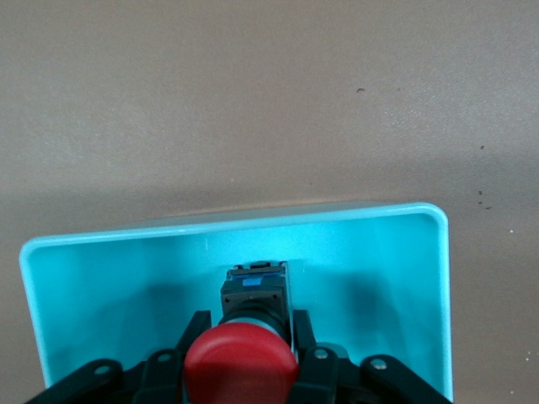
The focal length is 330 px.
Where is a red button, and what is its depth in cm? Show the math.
Pixel: (238, 364)
Opposite edges: (184, 363), (296, 363)
Size in the image = 296 - 184 = 112 px
Physical size ~ 3.7 cm
Depth = focal length * physical size / size in the image = 330 * 3.7 / 112 = 10.9 cm
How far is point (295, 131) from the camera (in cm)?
17.0
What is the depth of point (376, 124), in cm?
16.7
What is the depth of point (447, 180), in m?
0.169
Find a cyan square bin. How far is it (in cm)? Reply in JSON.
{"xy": [116, 295], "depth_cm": 15.7}
